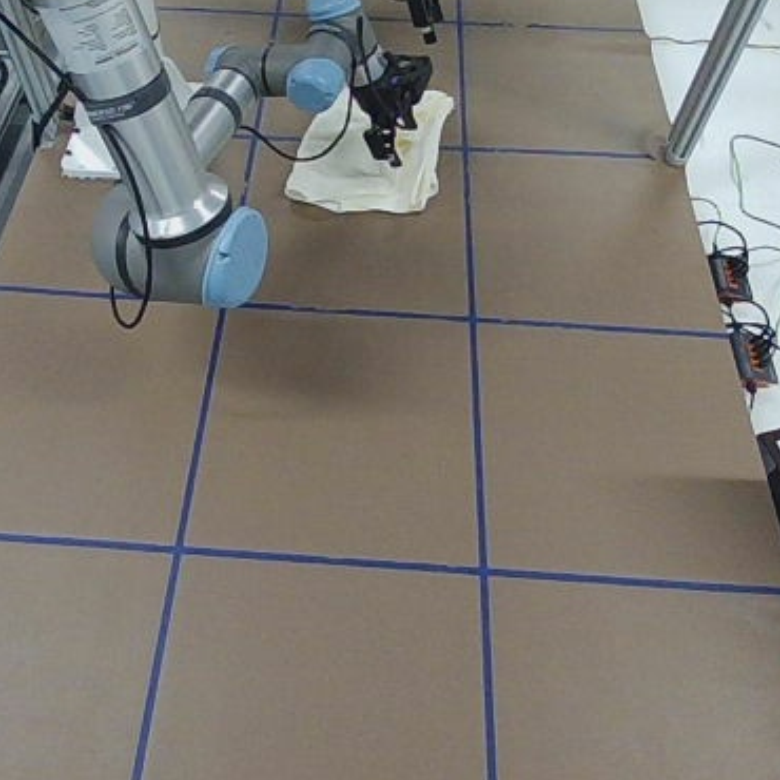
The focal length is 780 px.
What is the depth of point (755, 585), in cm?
99.3
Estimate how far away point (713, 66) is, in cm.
126.3
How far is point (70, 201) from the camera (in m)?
1.38
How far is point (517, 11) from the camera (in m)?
1.73
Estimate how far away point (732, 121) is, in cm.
167.5
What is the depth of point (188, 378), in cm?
117.7
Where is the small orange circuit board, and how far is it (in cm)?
(730, 273), 137.9 cm
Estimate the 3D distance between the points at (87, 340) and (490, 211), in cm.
71.6
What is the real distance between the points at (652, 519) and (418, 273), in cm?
51.5
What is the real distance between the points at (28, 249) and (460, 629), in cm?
91.0
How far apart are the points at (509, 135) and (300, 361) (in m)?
0.65
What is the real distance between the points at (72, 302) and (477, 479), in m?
0.69
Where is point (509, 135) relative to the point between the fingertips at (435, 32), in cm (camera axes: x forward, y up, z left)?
5.7, -17.7, -15.0
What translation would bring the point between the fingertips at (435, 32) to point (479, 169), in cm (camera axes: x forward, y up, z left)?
-0.1, -25.4, -8.2
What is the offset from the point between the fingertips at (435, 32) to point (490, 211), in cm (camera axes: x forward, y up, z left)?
-6.7, -34.2, -8.7
